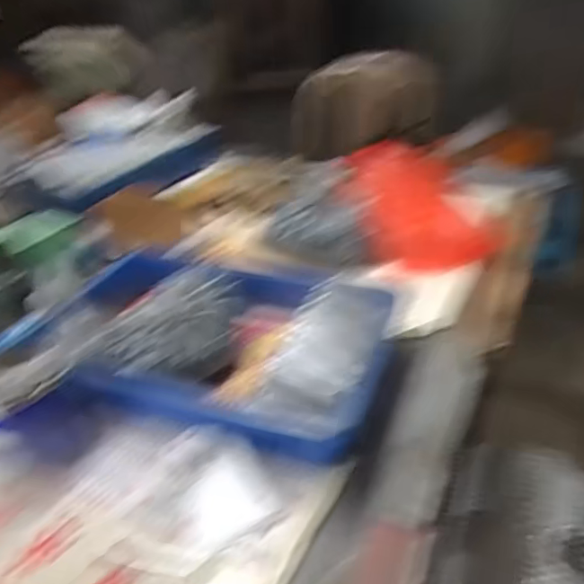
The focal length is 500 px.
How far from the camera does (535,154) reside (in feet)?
7.332

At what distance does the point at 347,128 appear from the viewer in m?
1.715

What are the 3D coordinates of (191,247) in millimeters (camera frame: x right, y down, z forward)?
(-185, -73, 935)

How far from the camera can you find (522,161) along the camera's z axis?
2249mm

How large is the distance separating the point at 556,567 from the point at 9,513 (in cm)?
95.1

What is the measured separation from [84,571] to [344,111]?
154.0 cm

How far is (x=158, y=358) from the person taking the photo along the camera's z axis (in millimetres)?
580

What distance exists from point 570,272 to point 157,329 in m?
1.949

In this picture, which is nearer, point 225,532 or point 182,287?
point 225,532

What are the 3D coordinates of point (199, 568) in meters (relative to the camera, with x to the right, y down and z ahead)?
(-0.085, 0.251, 0.422)

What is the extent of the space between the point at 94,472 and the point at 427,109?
151.1cm

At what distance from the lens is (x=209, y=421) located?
20.64 inches

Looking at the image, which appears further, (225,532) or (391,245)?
(391,245)

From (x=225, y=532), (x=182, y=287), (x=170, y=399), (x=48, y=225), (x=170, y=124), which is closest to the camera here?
(x=225, y=532)

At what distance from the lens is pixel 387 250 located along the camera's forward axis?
82.4cm

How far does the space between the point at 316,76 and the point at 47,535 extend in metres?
1.518

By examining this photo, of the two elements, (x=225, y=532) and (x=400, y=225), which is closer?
(x=225, y=532)

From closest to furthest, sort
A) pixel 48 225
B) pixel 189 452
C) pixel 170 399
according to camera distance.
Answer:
pixel 189 452, pixel 170 399, pixel 48 225

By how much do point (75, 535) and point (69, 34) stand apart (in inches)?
61.00

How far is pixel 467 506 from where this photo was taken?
42.94 inches

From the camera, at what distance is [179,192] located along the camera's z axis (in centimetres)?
110.7

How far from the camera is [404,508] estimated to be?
0.465 m

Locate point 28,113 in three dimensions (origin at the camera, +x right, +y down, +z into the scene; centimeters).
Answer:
(-62.6, -40.8, 125.0)
